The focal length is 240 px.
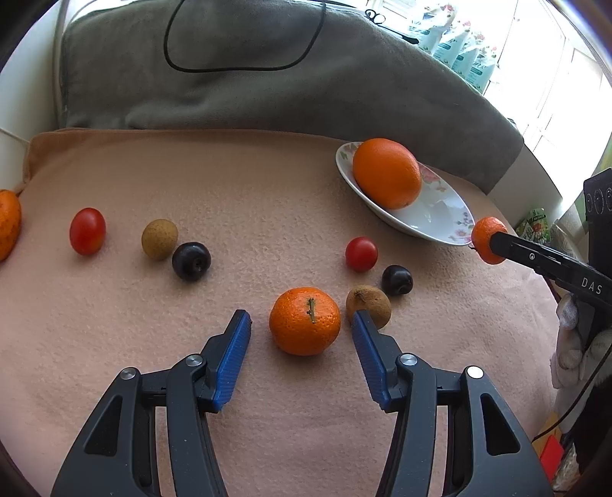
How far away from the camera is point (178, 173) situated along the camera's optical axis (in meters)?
0.190

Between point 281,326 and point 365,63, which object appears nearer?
point 281,326

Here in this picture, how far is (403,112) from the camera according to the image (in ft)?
0.848

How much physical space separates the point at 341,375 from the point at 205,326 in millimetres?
79

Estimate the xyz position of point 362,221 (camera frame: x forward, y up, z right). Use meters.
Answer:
(0.211, 0.030, 0.056)

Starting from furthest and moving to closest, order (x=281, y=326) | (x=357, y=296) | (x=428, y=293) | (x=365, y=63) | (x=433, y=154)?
(x=433, y=154)
(x=365, y=63)
(x=428, y=293)
(x=357, y=296)
(x=281, y=326)

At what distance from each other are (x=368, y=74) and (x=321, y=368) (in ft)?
0.962

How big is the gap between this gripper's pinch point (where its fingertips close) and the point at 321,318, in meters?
0.025

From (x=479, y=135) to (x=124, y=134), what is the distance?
0.553 metres

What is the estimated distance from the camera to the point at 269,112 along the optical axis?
231mm

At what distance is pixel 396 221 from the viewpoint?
0.172m

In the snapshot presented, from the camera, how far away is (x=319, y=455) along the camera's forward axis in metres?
0.083

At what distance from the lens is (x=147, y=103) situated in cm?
19.6

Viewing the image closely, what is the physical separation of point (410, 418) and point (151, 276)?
150 millimetres

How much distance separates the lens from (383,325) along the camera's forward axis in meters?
0.132

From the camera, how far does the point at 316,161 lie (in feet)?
0.847

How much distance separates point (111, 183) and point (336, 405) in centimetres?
25.3

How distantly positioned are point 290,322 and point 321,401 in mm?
47

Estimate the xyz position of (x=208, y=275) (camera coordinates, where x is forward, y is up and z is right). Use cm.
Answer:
(13.8, -1.3, -5.8)

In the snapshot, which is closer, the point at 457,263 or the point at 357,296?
the point at 357,296

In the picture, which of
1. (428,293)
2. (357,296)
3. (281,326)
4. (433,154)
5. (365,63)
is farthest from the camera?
(433,154)

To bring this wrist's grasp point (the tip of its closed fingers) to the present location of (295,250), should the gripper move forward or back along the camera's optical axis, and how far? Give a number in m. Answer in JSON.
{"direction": "forward", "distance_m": 0.038}

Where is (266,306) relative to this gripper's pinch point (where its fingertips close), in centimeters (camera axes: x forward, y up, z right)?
(0.5, 0.4, -2.1)

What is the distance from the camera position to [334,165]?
0.861ft

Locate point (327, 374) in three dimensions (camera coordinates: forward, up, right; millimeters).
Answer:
(115, -65, 14)

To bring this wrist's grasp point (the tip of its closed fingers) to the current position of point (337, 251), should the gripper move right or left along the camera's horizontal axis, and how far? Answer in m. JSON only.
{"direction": "right", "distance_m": 0.027}

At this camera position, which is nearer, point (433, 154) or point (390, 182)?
point (390, 182)
